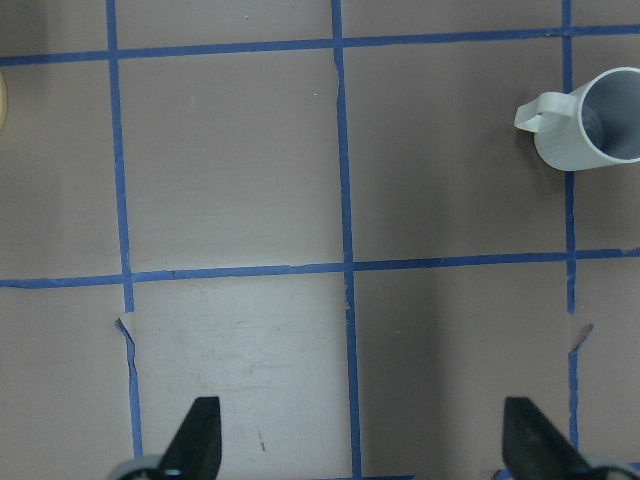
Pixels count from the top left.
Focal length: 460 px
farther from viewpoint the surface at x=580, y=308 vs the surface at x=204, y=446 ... the surface at x=580, y=308
